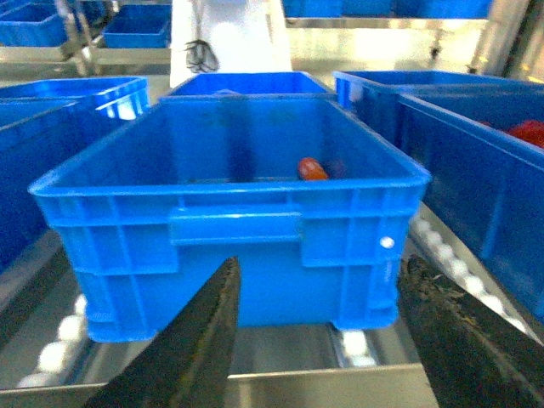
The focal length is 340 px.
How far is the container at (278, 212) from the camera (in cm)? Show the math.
Real size ≈ 29.8 cm
Edge pixels: (49, 224), (418, 205)
Apparent size = √((418 - 49)² + (224 - 205)²) = 369 px
Distance from the camera = focal length × real size / apparent size = 340 × 29.8 / 369 = 27.5 cm
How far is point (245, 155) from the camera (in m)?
0.677
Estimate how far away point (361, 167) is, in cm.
43.5
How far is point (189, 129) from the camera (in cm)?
64.8
